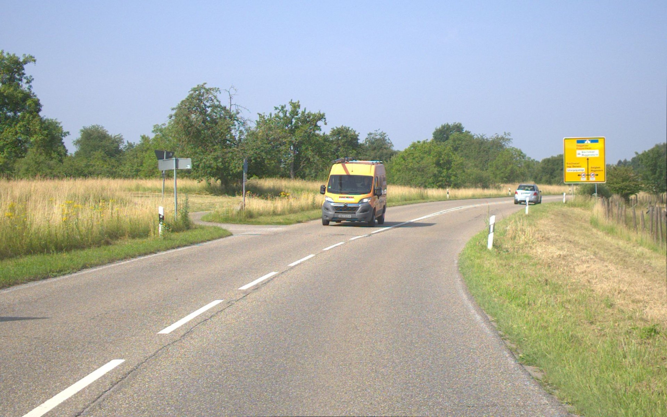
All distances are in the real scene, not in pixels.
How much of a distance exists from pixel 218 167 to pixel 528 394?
67638mm

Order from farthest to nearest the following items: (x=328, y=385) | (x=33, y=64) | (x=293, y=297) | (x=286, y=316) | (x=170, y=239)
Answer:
(x=33, y=64)
(x=170, y=239)
(x=293, y=297)
(x=286, y=316)
(x=328, y=385)

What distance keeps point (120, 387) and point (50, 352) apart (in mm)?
2246

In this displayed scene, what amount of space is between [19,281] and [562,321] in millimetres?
9365

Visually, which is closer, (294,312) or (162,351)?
(162,351)

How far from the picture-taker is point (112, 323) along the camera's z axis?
1368 centimetres

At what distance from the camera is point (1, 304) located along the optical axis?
1578 centimetres

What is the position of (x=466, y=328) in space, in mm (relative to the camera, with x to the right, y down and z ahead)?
(1538, 1407, 13560)

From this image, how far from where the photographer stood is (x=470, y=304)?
16626 millimetres

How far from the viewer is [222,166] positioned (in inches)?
2998

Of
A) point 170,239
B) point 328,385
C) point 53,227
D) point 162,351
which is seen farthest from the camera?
point 170,239

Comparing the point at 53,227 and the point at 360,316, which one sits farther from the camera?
the point at 53,227

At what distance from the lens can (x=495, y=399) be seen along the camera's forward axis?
29.2 feet

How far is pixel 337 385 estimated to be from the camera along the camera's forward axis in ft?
30.8

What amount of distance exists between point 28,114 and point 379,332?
55523 mm

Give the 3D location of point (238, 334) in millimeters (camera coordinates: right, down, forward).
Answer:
(-998, 1384, 12761)

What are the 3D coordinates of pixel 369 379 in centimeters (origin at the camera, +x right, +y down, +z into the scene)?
(31, 144, 985)

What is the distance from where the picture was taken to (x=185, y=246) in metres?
29.5

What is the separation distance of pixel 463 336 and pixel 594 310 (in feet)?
9.54

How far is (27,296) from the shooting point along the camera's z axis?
1716 cm

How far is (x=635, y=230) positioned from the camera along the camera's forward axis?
4799 cm

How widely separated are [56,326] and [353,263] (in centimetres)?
1268

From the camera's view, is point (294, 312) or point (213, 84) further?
point (213, 84)
